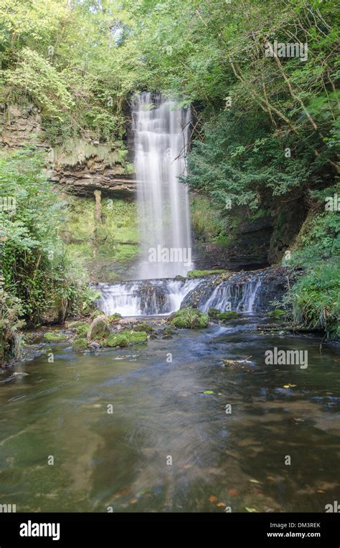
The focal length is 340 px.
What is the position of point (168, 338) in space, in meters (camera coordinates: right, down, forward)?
(-0.04, 1.55, 8.25)

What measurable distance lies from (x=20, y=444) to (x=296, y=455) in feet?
8.22

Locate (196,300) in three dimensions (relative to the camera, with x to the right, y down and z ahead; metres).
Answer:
(0.96, 0.97, 12.57)

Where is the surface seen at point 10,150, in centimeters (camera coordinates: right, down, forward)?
(-818, -636, 1762)

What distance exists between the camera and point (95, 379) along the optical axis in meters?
5.28

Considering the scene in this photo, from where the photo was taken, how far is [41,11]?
1617 cm

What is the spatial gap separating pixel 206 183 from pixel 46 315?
24.5ft

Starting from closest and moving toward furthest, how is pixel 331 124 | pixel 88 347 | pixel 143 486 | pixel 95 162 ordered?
pixel 143 486 < pixel 88 347 < pixel 331 124 < pixel 95 162

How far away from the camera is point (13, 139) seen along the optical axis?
17.9m

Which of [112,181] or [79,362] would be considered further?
[112,181]

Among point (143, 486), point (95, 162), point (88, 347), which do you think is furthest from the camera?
point (95, 162)

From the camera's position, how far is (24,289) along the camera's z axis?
9.16 m

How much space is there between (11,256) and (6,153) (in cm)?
1005

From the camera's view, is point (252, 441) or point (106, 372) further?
point (106, 372)

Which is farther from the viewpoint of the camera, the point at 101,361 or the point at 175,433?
the point at 101,361

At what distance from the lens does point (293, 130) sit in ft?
33.6

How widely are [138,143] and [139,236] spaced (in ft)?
18.9

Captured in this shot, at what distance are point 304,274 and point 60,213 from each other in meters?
7.28

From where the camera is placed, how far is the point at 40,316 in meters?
9.63

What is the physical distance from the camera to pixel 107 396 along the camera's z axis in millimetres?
4543

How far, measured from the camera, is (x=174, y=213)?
2145cm

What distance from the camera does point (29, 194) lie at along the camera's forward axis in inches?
352

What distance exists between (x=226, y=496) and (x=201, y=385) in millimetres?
2518
